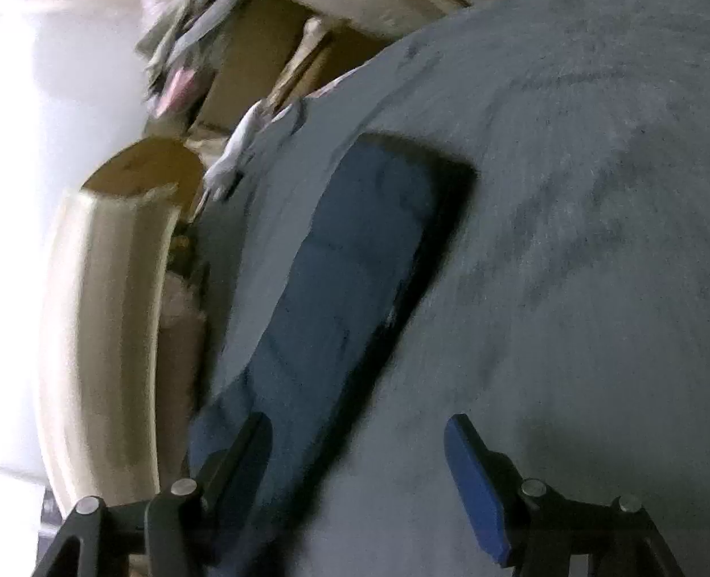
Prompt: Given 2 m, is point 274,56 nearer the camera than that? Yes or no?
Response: yes

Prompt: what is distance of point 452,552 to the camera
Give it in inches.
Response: 5.0

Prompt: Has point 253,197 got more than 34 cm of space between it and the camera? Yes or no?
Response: yes

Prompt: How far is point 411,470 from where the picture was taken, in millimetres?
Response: 165

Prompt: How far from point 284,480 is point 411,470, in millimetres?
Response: 110

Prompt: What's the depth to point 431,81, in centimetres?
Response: 24.9

